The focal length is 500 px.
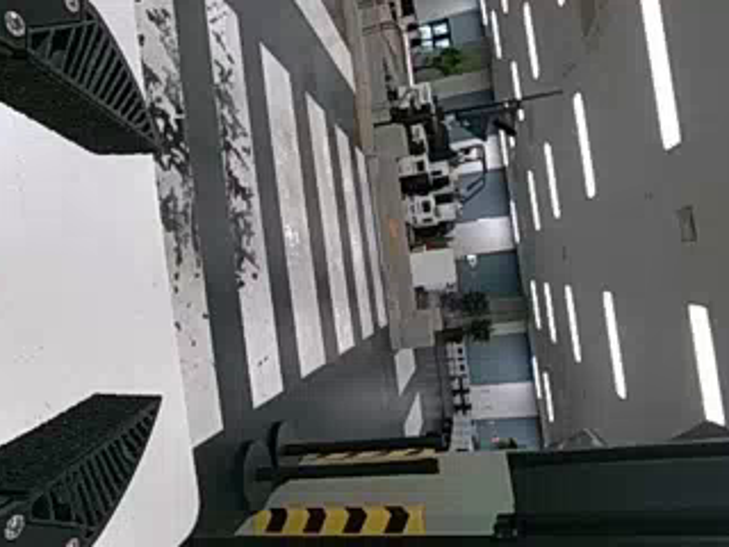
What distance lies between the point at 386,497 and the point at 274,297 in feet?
4.115

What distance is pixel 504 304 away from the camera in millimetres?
13697

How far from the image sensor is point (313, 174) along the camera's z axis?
13.313 ft

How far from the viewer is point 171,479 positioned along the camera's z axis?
0.588 m

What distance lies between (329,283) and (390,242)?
3179 millimetres

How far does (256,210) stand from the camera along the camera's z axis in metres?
2.835

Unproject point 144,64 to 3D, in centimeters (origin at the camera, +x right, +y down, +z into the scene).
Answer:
(-88.8, -84.3, 193.1)

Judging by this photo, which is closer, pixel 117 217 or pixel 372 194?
pixel 117 217

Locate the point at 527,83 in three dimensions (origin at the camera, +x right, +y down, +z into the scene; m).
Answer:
(2.995, -3.526, 9.305)

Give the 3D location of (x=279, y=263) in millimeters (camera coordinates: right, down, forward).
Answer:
(-539, -65, 3076)

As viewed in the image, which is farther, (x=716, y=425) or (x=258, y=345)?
(x=258, y=345)

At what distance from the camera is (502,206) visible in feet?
43.964

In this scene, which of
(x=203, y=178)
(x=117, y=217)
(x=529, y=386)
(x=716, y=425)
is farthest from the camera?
(x=529, y=386)

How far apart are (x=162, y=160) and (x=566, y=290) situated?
7.806 m

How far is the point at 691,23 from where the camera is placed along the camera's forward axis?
325.1 cm

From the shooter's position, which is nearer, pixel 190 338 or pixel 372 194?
pixel 190 338

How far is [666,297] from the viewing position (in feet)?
14.065

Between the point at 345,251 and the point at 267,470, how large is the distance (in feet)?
8.881

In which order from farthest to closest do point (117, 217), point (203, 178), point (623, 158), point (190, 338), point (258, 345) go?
1. point (623, 158)
2. point (258, 345)
3. point (203, 178)
4. point (190, 338)
5. point (117, 217)

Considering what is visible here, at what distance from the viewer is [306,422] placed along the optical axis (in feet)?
10.366

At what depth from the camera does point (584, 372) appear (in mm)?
7868

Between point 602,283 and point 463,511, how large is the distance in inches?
190.91

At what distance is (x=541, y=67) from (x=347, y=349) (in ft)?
20.005
